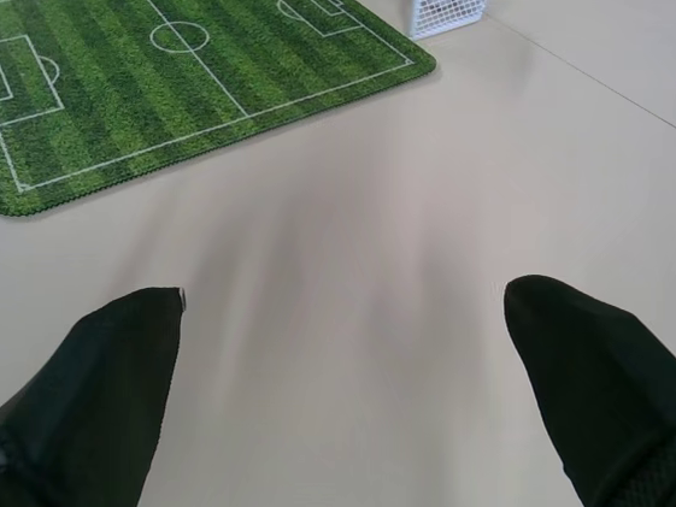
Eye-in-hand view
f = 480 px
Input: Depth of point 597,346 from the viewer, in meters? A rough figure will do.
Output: ~0.07 m
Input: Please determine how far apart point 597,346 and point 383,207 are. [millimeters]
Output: ~140 mm
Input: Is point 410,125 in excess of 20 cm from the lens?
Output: yep
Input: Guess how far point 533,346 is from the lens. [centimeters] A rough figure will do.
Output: ~9 cm
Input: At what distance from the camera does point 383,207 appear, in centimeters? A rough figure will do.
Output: ~21 cm
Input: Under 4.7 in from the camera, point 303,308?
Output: nope
